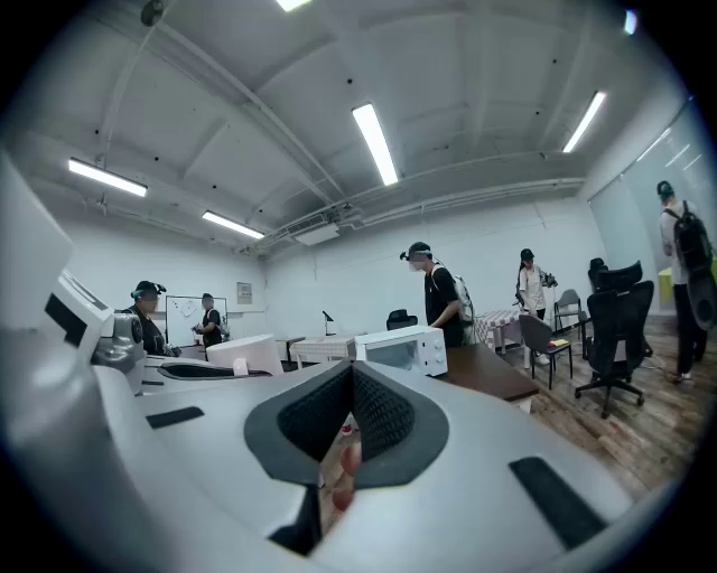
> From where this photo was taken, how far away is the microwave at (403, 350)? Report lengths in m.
roughly 1.036 m
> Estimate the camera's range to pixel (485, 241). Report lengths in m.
roughly 2.603 m
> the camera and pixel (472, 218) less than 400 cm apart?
yes
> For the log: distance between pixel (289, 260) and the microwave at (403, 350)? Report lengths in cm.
roughly 393.3 cm
